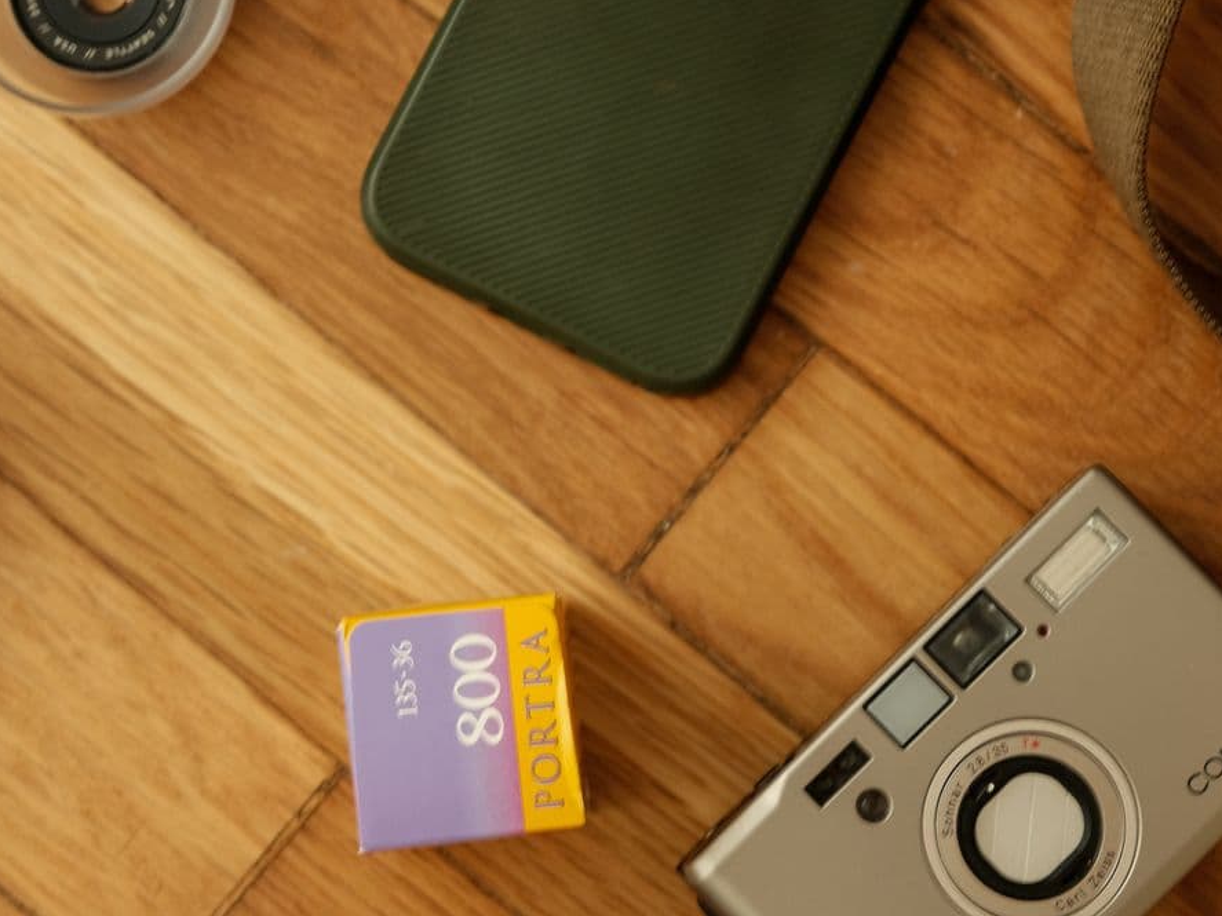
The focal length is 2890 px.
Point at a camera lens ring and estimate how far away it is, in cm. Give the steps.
Location: (1028, 901)
Edge pixels: (923, 802), (1137, 851)
Span in pixels = sqrt((1137 - 923)**2 + (851 - 802)**2) = 220 px
Physical span ~ 3.9 cm
Depth = focal length * physical span / span in pixels = 2890 * 3.9 / 220 = 51.2 cm
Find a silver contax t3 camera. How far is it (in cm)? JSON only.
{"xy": [1006, 800], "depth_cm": 50.8}
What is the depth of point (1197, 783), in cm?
50.7
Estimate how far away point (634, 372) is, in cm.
52.6
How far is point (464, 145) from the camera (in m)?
0.526
